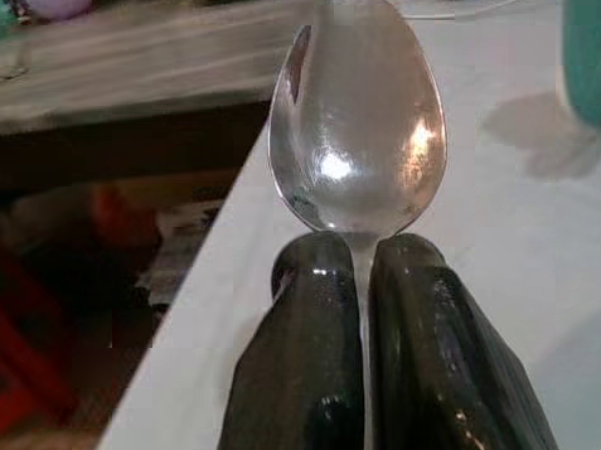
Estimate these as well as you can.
Prompt: Determine whether the spoon at pixel x=358, y=121 or the point at x=518, y=103 is closer to the camera.
Response: the spoon at pixel x=358, y=121

Prompt: how far behind the point at x=114, y=35, depth-wise, is the point at x=45, y=20? Roughly is fine.
Response: 215 mm

Prompt: Does the camera see the point at x=369, y=219 at a greater distance than the point at x=246, y=9? (Y/N)
Response: N

Prompt: distance from the point at x=369, y=219 to the spoon at pixel x=358, y=121? Roughly is fine.
Response: 23 mm

Prompt: Say the depth of the point at x=25, y=356. Roughly is fine.
Response: 1024 mm

